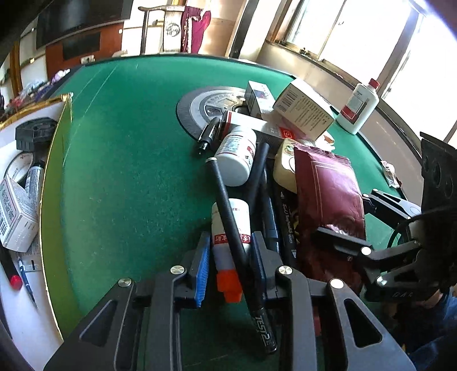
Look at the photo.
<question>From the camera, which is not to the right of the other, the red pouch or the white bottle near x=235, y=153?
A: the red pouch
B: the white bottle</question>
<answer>B</answer>
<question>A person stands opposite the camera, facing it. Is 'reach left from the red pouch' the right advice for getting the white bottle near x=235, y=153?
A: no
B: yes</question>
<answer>A</answer>
